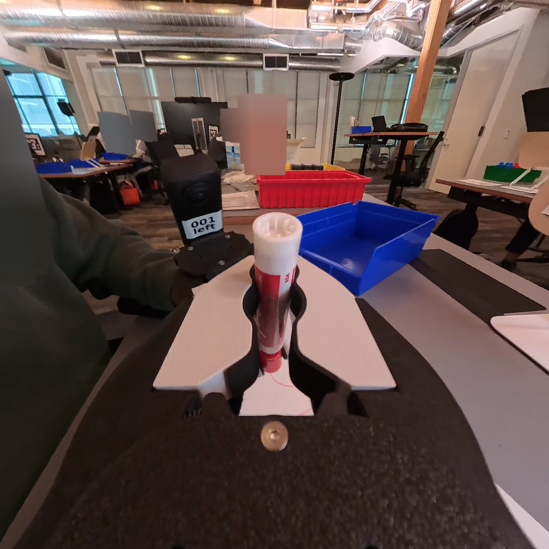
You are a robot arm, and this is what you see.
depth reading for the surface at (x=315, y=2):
13.0 ft
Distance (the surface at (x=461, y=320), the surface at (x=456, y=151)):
19.2 ft
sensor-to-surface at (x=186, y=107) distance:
15.9 ft
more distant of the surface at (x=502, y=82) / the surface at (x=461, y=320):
the surface at (x=502, y=82)
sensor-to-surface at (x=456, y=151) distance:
14.9 ft
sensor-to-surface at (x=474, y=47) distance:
13.1 ft
